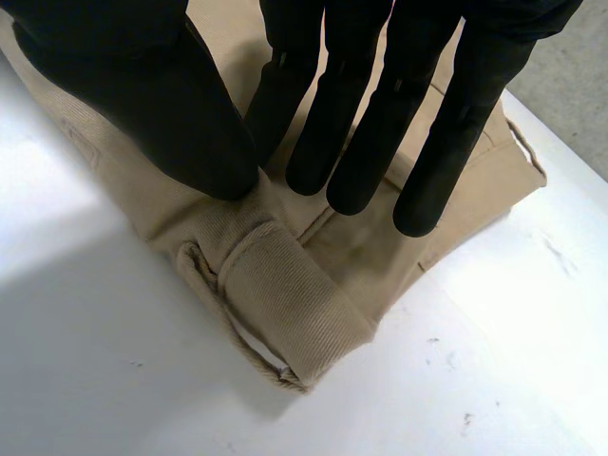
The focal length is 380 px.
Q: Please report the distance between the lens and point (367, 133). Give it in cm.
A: 12.7
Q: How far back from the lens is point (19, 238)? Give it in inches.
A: 4.3
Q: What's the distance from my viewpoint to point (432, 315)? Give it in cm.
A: 18.2
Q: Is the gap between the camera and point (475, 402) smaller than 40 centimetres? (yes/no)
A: Yes.
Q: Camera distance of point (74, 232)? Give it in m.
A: 0.119
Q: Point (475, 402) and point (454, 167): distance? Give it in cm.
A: 11.0
